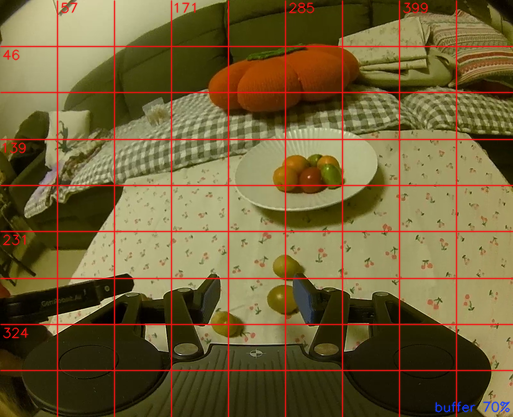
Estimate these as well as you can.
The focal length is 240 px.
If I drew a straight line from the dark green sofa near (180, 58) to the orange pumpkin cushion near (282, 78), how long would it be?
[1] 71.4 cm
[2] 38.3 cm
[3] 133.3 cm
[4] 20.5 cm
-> 1
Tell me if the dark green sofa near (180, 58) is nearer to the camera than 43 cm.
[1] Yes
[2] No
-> 2
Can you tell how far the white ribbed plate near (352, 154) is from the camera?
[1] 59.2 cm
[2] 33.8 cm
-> 2
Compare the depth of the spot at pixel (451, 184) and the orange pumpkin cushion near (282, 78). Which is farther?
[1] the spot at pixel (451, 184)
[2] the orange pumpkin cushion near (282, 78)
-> 2
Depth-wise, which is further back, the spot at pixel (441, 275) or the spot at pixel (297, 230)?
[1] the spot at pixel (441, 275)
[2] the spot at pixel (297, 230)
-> 2
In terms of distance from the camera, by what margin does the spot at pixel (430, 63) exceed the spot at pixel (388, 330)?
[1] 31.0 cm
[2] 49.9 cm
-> 1
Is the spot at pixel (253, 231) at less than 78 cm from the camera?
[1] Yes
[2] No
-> 1
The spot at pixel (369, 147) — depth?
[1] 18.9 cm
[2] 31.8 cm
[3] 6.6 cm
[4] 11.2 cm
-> 2
